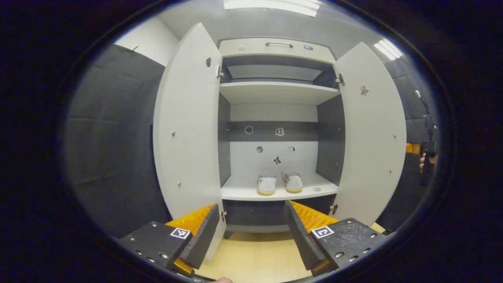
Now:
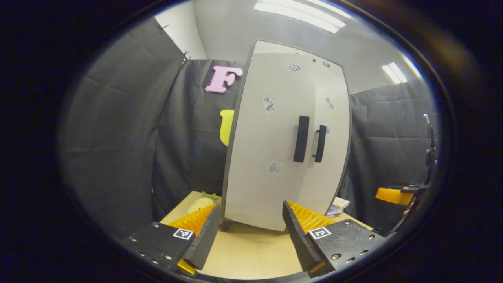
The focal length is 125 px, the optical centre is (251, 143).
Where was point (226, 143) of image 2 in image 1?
hidden
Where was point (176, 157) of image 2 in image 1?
hidden
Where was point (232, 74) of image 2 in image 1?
hidden
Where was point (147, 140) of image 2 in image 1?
[151, 158]
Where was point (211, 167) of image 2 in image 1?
hidden
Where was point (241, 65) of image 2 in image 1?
hidden
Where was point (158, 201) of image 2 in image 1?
hidden
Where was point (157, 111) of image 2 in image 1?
hidden
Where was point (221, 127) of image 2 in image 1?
hidden
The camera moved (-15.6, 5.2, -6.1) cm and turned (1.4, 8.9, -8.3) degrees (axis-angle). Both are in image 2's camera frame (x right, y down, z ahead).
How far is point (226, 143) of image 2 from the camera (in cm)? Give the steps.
Same point in image 1: hidden, so can't triangulate
Estimated depth ≈ 93.2 cm
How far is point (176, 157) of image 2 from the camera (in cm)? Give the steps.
Same point in image 1: hidden, so can't triangulate
Estimated depth ≈ 86.0 cm
